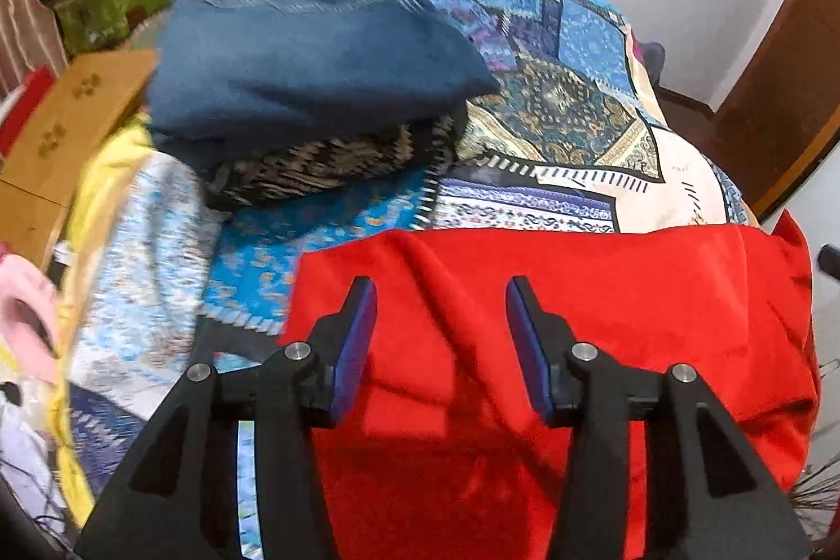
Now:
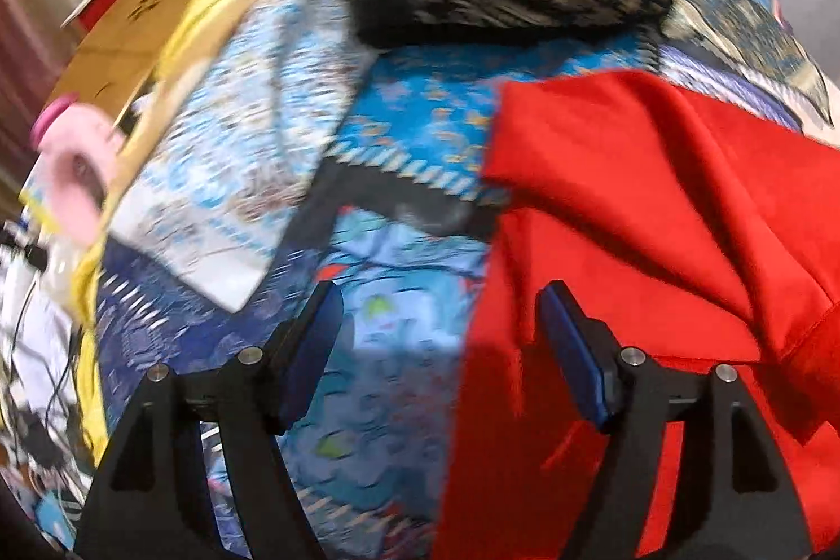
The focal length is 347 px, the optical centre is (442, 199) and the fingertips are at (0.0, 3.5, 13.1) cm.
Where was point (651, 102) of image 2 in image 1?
[407, 254]
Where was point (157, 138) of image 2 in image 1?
[84, 308]
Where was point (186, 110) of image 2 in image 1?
[99, 287]
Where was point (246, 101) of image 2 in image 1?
[137, 282]
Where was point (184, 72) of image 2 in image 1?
[90, 254]
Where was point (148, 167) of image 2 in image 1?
[84, 332]
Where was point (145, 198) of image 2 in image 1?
[88, 355]
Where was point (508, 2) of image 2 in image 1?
[303, 176]
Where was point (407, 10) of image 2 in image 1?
[229, 197]
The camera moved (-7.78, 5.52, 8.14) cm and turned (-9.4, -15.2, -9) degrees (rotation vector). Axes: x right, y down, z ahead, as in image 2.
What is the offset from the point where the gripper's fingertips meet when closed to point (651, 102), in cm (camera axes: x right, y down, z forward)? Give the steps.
Same point in image 1: (407, 254)
Lens distortion: too large to triangulate
Depth ≈ 16.3 cm
Right of the camera ≈ 11.7 cm
Down from the camera ≈ -5.4 cm
Offset = (right, down, depth) − fingertips = (11.7, -5.4, 16.3) − (0.0, 3.5, 13.1) = (11.7, -8.9, 3.2) cm
Would closing now pinch that exact spot? no
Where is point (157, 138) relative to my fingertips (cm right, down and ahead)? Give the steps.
Same point in image 1: (84, 308)
Lens distortion: too large to triangulate
Depth ≈ 16.3 cm
Right of the camera ≈ -18.2 cm
Down from the camera ≈ -3.9 cm
Offset = (right, down, depth) − fingertips = (-18.2, -3.9, 16.3) − (0.0, 3.5, 13.1) = (-18.2, -7.4, 3.2) cm
Would closing now pinch that exact spot? no
